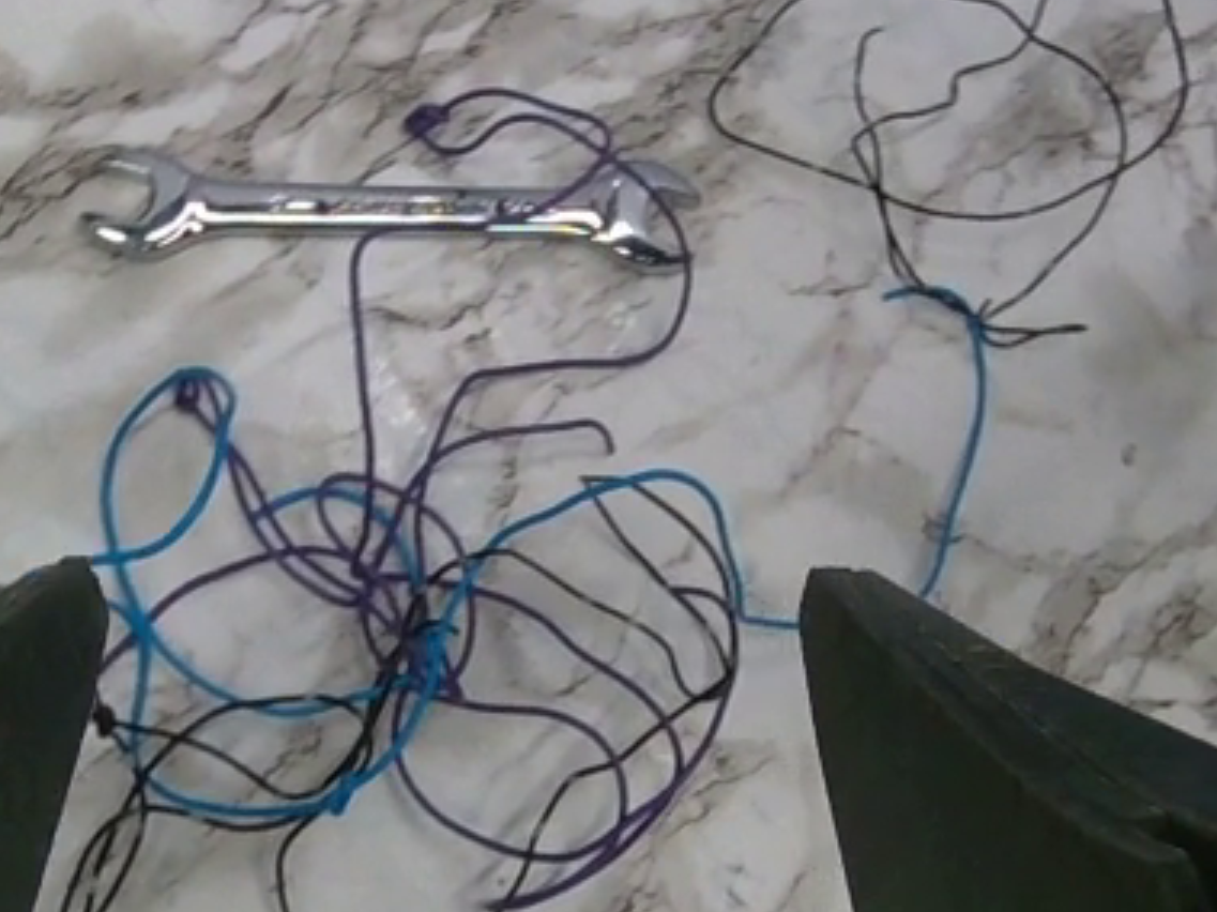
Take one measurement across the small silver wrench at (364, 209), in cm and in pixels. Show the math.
True span ≈ 12.5 cm
Endpoints: (146, 205), (653, 215)
Apparent span = √((653 - 146)² + (215 - 205)²) = 507 px
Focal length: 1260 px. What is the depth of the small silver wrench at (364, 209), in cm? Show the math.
Distance = focal length × true span / apparent span = 1260 × 12.5 / 507 = 31.1 cm
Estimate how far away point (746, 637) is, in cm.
30.4
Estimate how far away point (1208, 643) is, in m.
0.345
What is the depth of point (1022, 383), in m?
0.347
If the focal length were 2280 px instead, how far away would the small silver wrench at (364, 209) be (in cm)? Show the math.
Distance = focal length × true span / apparent span = 2280 × 12.5 / 507 = 56.2 cm
